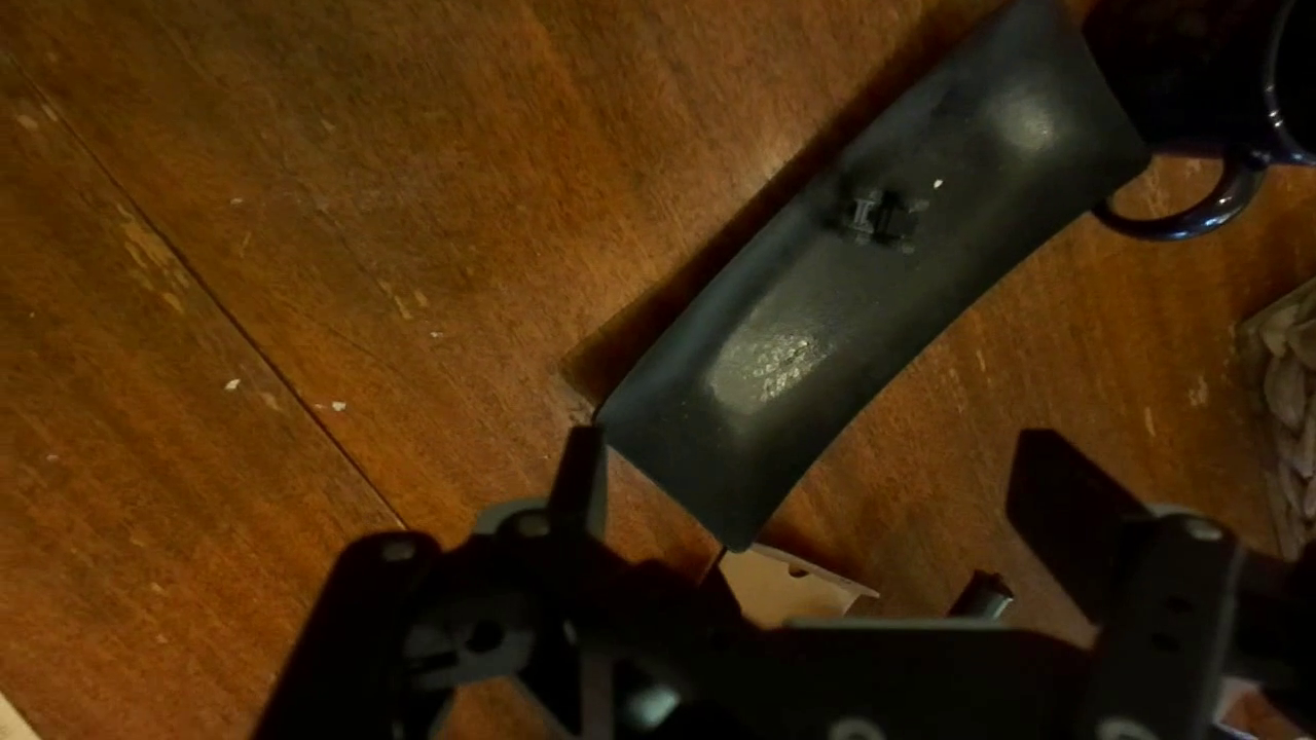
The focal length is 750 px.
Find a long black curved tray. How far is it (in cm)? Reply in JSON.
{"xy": [1002, 145], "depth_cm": 33.3}
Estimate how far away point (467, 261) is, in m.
0.307
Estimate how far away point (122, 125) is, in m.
0.265
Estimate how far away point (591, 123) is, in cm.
30.2
